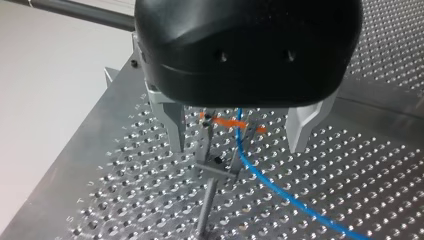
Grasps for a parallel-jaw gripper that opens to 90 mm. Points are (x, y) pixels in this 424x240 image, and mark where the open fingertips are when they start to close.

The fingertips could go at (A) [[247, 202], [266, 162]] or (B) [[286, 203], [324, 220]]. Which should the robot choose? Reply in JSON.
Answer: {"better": "A", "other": "finger_hits_object"}

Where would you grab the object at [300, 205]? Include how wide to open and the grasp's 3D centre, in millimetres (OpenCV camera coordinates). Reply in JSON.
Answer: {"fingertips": [[281, 210], [290, 189]], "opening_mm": 30, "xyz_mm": [77, 77, 331]}

